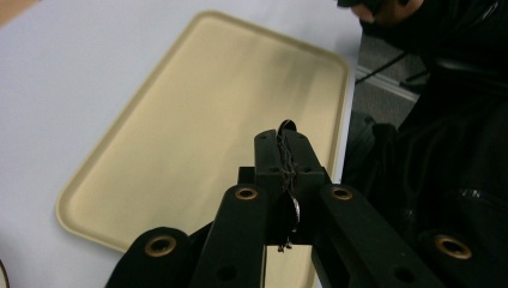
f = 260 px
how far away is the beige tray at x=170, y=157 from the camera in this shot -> About 30.2 cm
